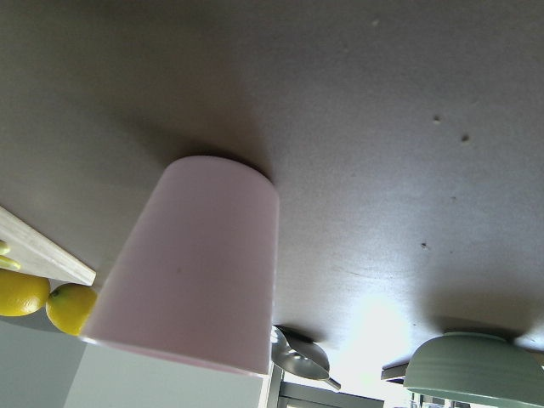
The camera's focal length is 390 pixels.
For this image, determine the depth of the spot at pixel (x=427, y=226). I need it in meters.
0.198 m.
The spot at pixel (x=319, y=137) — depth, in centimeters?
14.9 cm.
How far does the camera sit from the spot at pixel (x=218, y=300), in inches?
5.4 in.
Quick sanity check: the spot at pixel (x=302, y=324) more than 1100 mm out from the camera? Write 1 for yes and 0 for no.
0
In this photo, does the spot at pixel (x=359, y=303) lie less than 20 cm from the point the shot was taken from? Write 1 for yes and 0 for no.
0
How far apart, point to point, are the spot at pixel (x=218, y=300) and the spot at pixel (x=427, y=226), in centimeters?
11.6 cm.
